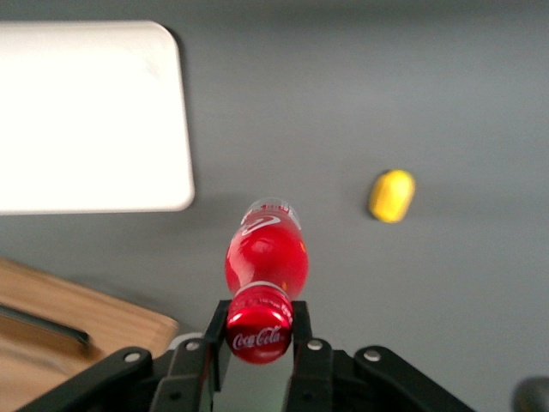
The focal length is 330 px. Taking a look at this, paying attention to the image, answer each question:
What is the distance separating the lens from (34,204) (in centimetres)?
52.8

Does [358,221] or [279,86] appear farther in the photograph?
[358,221]

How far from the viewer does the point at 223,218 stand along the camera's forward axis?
53.9 centimetres

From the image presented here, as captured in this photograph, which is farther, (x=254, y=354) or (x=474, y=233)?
(x=474, y=233)

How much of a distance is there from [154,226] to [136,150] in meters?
0.125

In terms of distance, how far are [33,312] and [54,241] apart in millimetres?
116

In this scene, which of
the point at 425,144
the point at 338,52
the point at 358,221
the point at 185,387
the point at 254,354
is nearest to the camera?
the point at 185,387

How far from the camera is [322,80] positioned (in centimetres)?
46.9

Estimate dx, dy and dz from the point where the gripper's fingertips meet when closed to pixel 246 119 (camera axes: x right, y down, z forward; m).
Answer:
(-0.037, -0.181, 0.332)

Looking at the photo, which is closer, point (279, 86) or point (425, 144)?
point (279, 86)

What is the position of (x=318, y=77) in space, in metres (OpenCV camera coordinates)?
(0.057, -0.183, 0.468)

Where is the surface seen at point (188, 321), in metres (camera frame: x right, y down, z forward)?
(-0.166, 0.213, 0.608)

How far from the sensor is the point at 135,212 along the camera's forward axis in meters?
0.535

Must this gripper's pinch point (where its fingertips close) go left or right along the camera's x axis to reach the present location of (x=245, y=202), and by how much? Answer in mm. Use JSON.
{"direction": "left", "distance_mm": 43}

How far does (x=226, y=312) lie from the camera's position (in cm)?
14.1

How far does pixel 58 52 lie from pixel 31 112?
99 millimetres

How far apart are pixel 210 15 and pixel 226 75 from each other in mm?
77

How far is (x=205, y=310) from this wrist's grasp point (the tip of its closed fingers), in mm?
481

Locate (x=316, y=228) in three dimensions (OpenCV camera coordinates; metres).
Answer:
(0.063, 0.037, 0.547)

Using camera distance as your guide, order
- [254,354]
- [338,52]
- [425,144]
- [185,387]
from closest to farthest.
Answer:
[185,387]
[254,354]
[338,52]
[425,144]

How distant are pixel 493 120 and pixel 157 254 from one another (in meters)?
0.573

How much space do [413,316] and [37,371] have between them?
59.3 centimetres

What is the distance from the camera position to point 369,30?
44.8 cm

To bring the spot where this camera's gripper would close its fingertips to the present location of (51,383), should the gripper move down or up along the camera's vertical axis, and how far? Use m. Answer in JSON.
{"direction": "down", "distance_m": 0.174}

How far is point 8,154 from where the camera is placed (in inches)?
19.66

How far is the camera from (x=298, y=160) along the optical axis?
1.666ft

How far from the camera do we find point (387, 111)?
484mm
